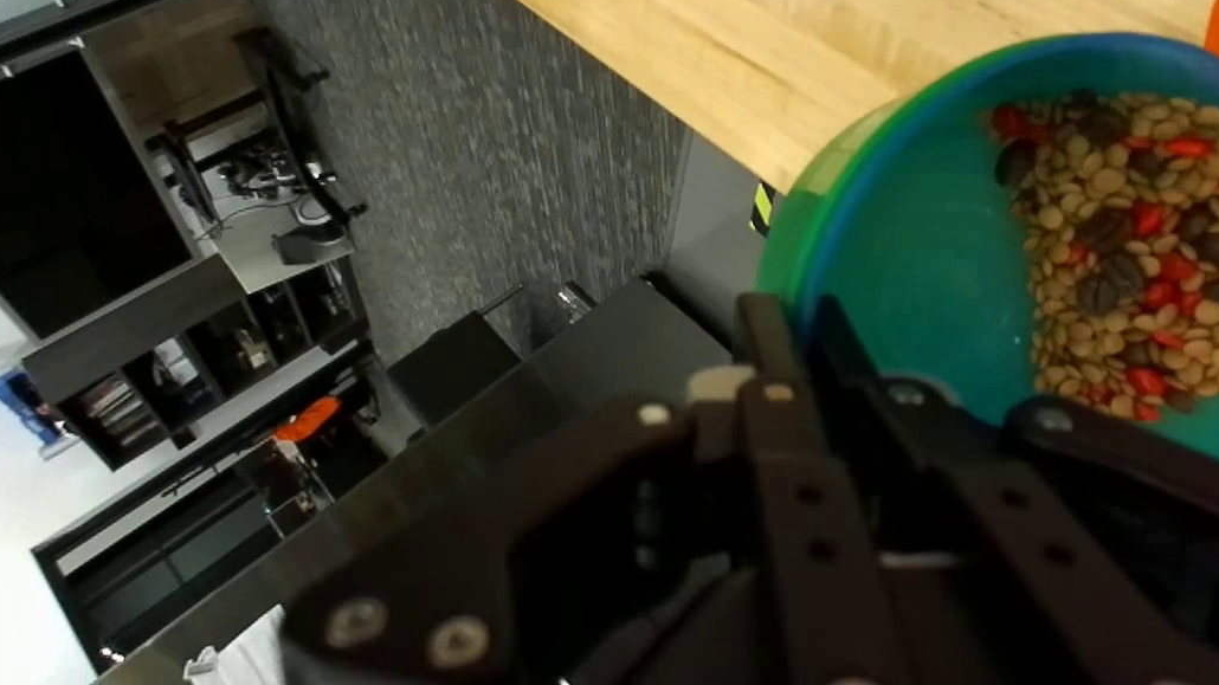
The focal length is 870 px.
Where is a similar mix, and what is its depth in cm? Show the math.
Position in the image: (1171, 245)
Opposite edges: (1134, 93), (1194, 408)
Span in pixels = sqrt((1194 - 1134)^2 + (408 - 93)^2) = 321 px
Actual span ≈ 7.0 cm
Depth = focal length * actual span / span in pixels = 870 * 7.0 / 321 = 19.0 cm
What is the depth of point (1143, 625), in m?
0.07
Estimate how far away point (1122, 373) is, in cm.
19.5
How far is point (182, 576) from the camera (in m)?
4.46
